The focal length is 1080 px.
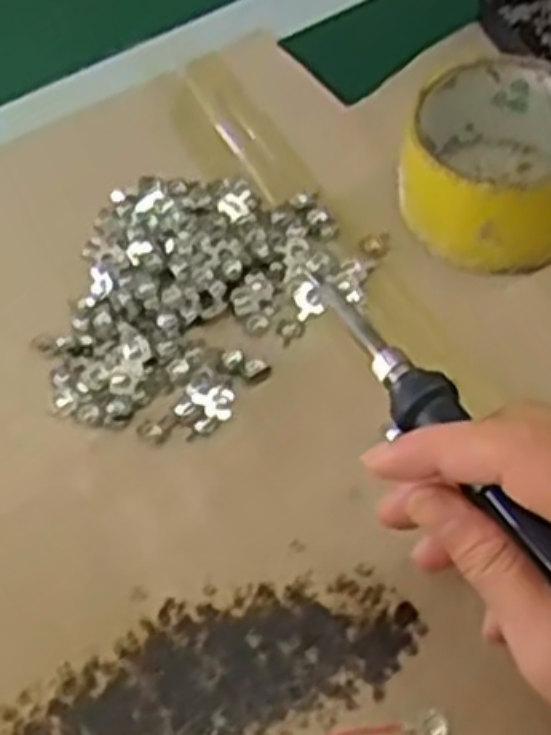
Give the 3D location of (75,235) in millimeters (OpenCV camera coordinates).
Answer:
(-90, -59, 501)

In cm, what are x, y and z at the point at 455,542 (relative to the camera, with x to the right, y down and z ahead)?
(5.7, 5.5, 33.6)

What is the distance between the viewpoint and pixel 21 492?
1.381 ft

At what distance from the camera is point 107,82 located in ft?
1.854

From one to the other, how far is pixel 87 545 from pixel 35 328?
109 millimetres

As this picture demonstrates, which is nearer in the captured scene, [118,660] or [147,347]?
[118,660]

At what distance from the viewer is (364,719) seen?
364 mm

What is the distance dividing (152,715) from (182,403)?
0.429 feet

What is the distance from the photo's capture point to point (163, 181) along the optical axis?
523 millimetres

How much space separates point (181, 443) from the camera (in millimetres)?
435

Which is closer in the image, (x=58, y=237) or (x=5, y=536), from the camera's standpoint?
(x=5, y=536)

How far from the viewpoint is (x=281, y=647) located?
0.381 meters

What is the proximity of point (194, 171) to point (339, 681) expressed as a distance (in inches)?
10.24

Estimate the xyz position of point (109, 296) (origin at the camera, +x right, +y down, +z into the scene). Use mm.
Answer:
(-72, -30, 474)

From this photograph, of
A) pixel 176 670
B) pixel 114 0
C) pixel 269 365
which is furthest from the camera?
pixel 114 0

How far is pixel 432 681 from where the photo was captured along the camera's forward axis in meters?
0.370

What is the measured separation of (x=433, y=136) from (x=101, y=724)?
12.22 inches

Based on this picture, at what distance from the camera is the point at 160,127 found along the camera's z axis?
0.534 m

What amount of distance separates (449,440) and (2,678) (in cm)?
18.3

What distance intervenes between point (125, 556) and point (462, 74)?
0.262 m

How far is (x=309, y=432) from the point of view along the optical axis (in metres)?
0.437

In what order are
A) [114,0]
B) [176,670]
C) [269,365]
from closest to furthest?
[176,670], [269,365], [114,0]
